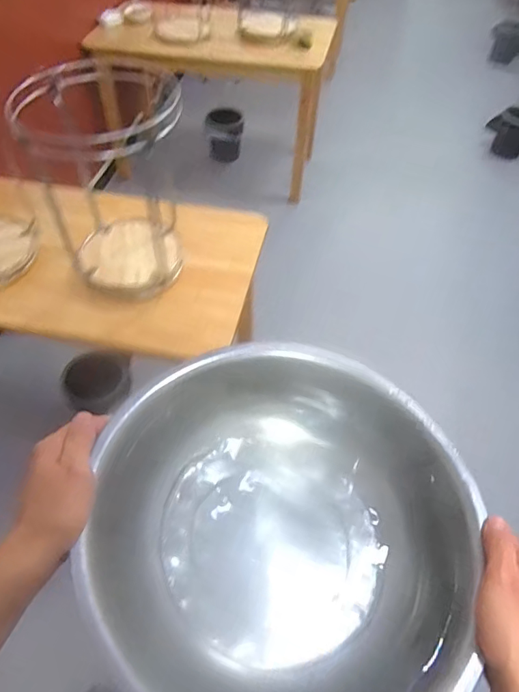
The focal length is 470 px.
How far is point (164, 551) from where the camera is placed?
47.2 centimetres

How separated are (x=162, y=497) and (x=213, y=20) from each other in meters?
2.495

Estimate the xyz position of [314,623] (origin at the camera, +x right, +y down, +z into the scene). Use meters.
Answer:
(0.054, 0.276, 0.467)

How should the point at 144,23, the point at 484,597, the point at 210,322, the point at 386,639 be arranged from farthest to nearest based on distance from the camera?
the point at 144,23 → the point at 210,322 → the point at 386,639 → the point at 484,597

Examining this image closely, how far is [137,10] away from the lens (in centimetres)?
227.5

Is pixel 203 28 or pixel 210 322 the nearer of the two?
pixel 210 322

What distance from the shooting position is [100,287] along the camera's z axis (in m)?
1.236

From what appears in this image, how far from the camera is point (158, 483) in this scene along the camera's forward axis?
19.34 inches

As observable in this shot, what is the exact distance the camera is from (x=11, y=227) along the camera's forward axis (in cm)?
132.9

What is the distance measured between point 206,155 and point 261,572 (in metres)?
2.631

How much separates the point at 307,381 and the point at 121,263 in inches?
34.24

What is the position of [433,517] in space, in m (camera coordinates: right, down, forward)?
(0.176, 0.175, 0.486)

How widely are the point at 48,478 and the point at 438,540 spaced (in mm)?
375

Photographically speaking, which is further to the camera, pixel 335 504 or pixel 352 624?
pixel 335 504

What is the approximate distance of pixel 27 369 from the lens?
200.0cm

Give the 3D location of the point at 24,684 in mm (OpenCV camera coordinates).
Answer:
(-245, 353, 476)

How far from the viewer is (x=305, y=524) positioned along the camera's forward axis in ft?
1.725

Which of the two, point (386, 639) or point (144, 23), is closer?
point (386, 639)

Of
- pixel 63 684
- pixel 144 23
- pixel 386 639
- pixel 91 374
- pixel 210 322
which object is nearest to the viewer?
pixel 386 639

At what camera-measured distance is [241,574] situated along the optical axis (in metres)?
0.490

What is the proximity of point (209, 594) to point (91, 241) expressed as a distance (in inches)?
42.36

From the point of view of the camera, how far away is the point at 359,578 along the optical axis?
493 mm

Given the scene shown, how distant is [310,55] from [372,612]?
95.47 inches
